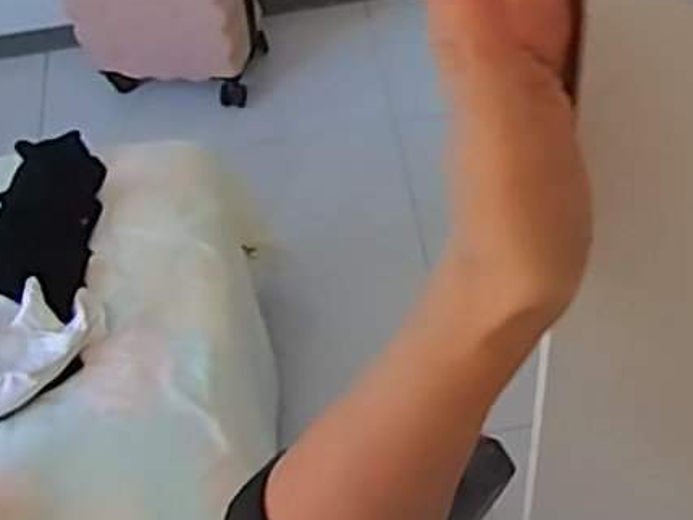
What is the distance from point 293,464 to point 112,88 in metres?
1.968

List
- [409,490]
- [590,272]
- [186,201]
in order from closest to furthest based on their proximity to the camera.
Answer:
[409,490]
[590,272]
[186,201]

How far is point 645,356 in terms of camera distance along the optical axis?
605 millimetres

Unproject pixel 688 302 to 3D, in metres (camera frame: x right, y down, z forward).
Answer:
(0.228, 0.028, 0.593)

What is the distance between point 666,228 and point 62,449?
2.668ft

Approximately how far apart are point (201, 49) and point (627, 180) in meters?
1.549

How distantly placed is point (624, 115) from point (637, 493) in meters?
0.254

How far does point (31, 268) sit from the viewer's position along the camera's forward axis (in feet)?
4.025

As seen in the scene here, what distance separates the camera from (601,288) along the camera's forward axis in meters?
0.604

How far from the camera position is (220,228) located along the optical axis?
1.352 meters

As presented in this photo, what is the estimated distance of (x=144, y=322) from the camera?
124.0cm

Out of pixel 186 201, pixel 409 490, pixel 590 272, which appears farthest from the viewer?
pixel 186 201

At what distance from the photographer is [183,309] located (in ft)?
4.095

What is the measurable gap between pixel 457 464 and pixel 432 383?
0.048 m

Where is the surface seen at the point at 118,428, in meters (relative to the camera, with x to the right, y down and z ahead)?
(-0.268, 0.202, 1.160)

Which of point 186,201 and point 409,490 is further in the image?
point 186,201

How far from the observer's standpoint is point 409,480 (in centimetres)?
28.0

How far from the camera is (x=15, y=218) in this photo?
4.240ft

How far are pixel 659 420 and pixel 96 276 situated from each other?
866mm

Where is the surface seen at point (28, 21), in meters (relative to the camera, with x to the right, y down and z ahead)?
(-0.831, -0.636, 2.557)

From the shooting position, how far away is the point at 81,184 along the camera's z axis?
4.360 feet
